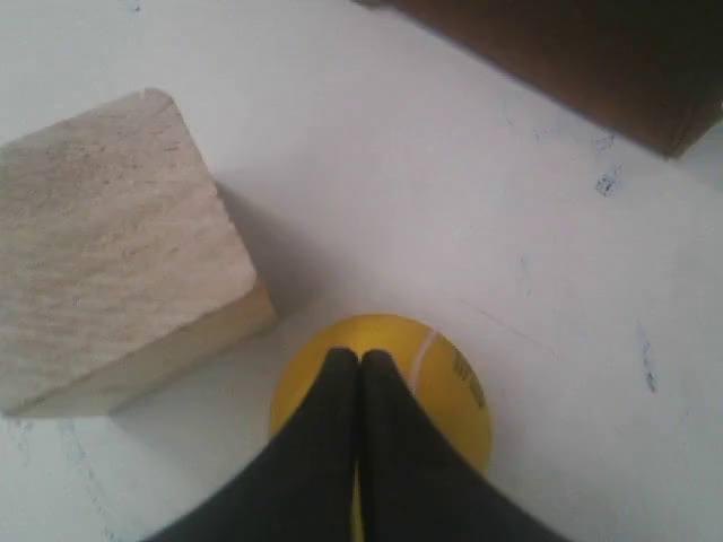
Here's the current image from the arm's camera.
Q1. How far from the camera would you say point x=707, y=145 is? I need it in millimetres. Number only.
A1. 213

Q2. What distance separates point x=285, y=482 from the camera? I need it in millimetres. Number only.
A2. 70

Q3. What's the distance from my viewpoint to point x=665, y=469? I need it in millimetres. Number only.
A3. 180

Q4. Point x=272, y=332 and point x=27, y=153: which one is nearer to the camera?
A4. point x=27, y=153

Q5. If I'm looking through this camera, how far away is point x=706, y=190? I need it in millimetres. Number only.
A5. 208

Q6. Can you tell if point x=297, y=329 is more than 100 mm away from the camera?
A6. Yes.

